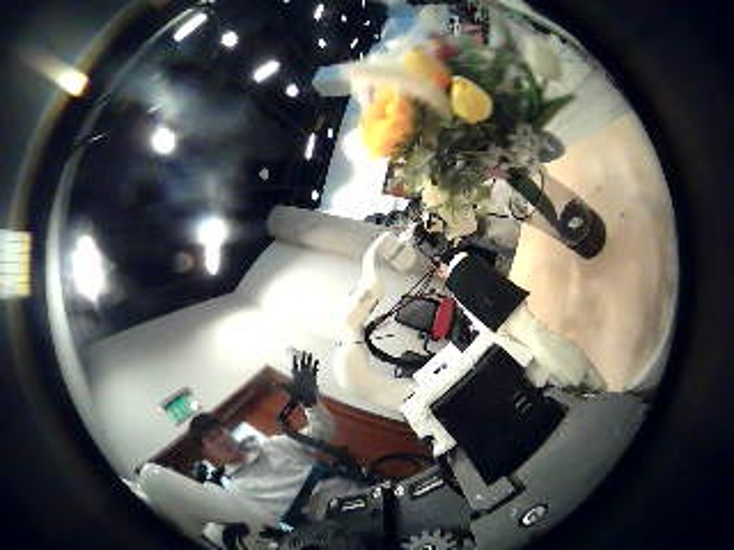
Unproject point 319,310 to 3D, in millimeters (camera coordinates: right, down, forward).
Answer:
(-562, 529, 2262)

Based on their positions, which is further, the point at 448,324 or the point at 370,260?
the point at 448,324

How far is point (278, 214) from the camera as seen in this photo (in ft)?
9.686

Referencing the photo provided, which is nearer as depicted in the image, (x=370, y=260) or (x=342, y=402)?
(x=370, y=260)

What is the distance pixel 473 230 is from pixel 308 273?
8.440ft

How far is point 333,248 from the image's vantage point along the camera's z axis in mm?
2748

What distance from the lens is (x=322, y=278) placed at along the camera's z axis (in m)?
2.624

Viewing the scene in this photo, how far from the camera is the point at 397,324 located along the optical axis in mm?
2261

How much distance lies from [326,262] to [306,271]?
0.377 m

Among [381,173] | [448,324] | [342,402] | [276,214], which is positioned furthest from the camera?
[381,173]

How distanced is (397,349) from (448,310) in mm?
765

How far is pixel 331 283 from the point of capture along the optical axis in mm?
2568

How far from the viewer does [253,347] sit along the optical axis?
63.14 inches

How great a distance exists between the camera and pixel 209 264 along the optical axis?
70.69 inches

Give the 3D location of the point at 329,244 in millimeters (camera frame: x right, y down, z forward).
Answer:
(-523, -436, 2732)

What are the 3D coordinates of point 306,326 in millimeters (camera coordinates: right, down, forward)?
(-709, 707, 2094)

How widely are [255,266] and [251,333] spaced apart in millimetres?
1342

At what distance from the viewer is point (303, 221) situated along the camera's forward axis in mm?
2826

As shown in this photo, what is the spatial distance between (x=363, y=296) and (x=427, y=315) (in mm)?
1972

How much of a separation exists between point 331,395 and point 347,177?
4364 millimetres

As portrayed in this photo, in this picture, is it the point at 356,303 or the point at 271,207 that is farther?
the point at 271,207

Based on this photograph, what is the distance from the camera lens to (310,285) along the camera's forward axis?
99.38 inches

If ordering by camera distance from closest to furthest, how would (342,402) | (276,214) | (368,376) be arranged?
(368,376), (342,402), (276,214)
